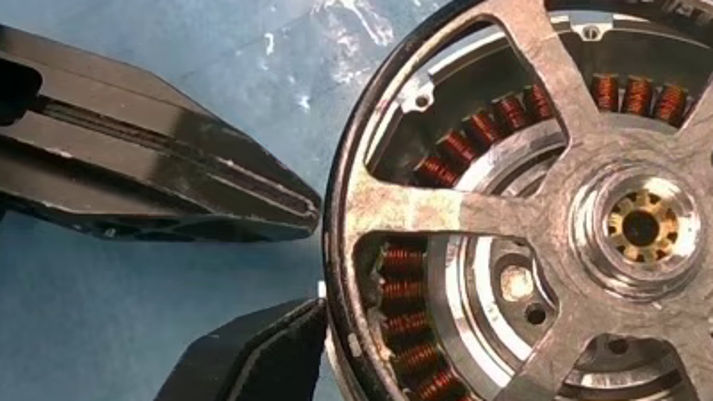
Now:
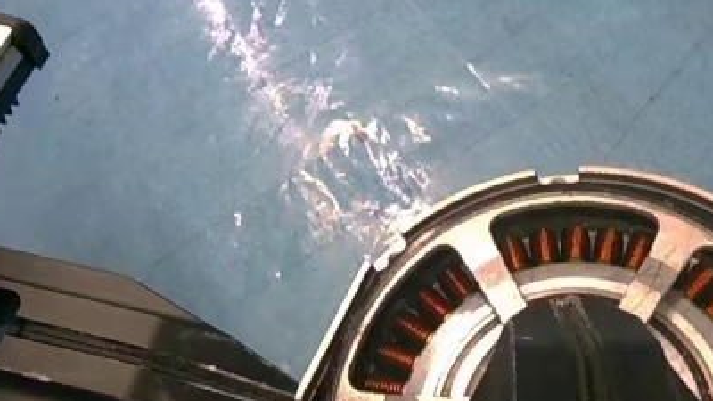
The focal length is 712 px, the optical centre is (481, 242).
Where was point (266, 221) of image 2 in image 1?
[297, 47]
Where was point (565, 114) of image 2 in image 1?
out of view
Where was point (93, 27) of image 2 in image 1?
out of view
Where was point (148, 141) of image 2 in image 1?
out of view
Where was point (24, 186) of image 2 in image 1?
out of view
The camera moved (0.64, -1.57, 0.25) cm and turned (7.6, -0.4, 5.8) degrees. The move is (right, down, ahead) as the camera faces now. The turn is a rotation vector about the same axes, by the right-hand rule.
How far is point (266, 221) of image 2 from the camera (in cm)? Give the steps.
Match in image 1: (297, 47)
Lens distortion: small
With the camera's turn undone = (297, 47) rotated by (-7.6, 0.4, -5.8) degrees = (293, 164)
Parallax in y = 164 − 221 = -57 px
Pixels from centre = 164 − 242 = -78 px
Depth = (focal length × move down − pixels from centre × move ahead) ÷ parallax = (712 × (-1.57) − (-78) × 0.25) ÷ (-57) = (-1117.84 − (-19.5)) ÷ (-57) = -1098.34 ÷ (-57) = 19.3 cm
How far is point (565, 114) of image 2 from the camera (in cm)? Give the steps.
Match in image 1: out of view, so can't triangulate
Depth ≈ 18.5 cm
